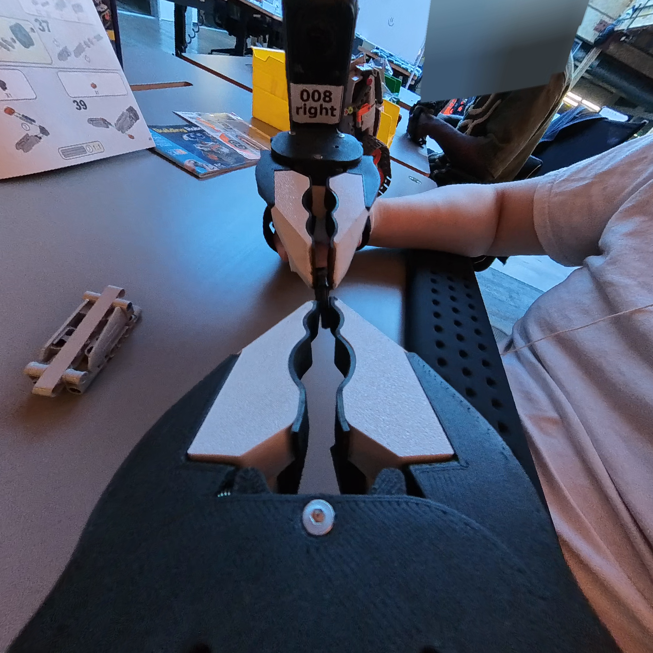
What's the camera depth reading for the booklet near <208, 145>? (in cm) A rough figure will do.
Answer:
40cm.
The instruction sheet near <60, 88> and the surface at <628, 585>: which one is nearer to the camera?
Answer:
The surface at <628, 585>.
How much further from the camera does the surface at <596, 36> appear to be than the surface at <641, 215>? (in cm) A rough figure will do.
Answer:
445cm.
What's the 3D distance the grey beam assembly near <83, 342> to the instruction sheet near <60, 88>? (in cm) A rough figure will do.
Answer:
27cm.
